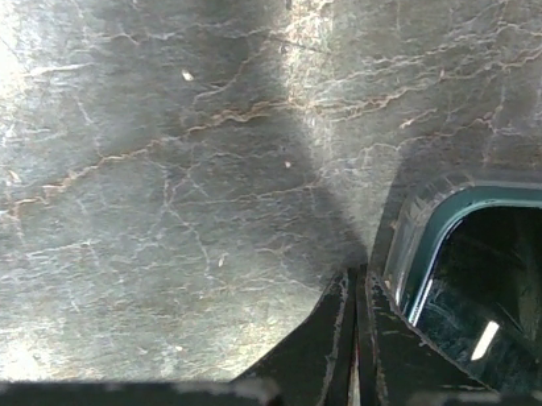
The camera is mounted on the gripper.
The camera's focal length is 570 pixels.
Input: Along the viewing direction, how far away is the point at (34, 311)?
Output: 13.8cm.
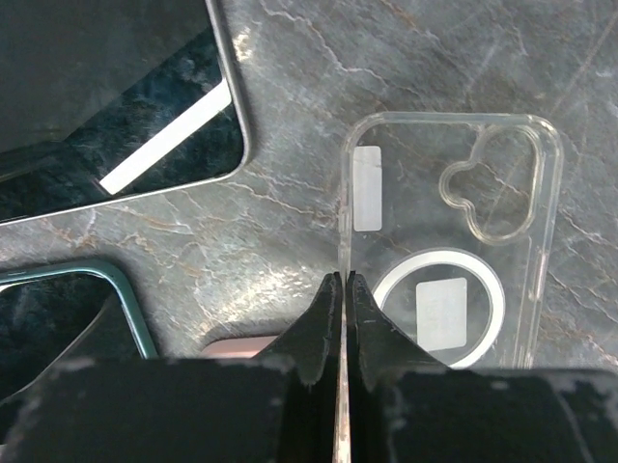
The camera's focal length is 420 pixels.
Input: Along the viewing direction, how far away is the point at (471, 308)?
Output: 17.1cm.
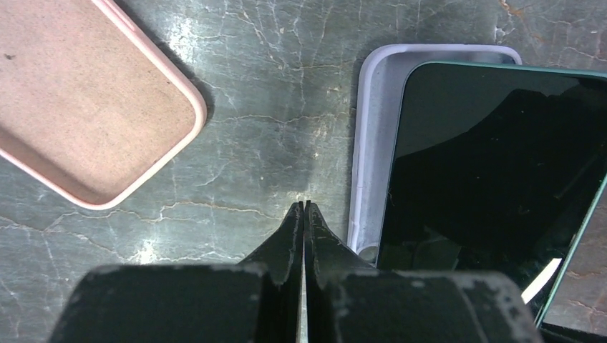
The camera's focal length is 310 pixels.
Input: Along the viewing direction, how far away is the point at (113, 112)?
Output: 13.1cm.
